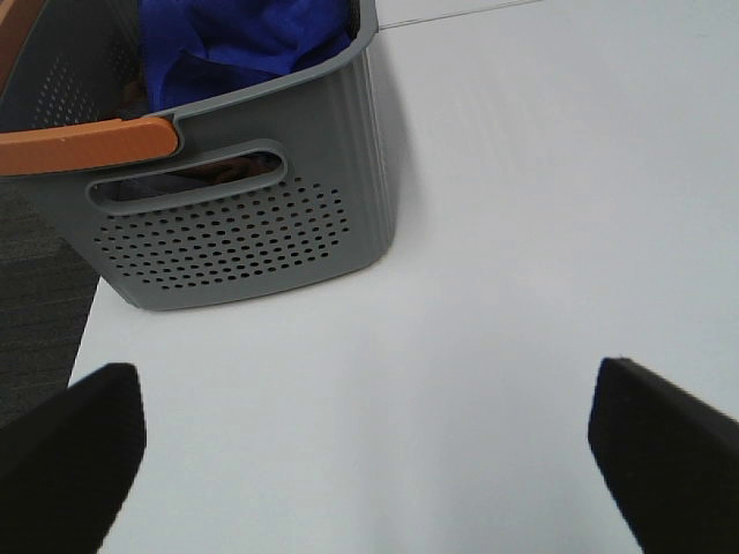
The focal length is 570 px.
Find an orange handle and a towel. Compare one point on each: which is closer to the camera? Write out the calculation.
Orange handle: at (82, 143), depth ≈ 30.8 cm
Towel: at (230, 40), depth ≈ 57.4 cm
Comparison: 30.8 < 57.4
Closer to the camera: orange handle
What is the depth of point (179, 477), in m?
0.38
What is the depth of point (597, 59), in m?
0.59
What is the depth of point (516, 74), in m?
0.60
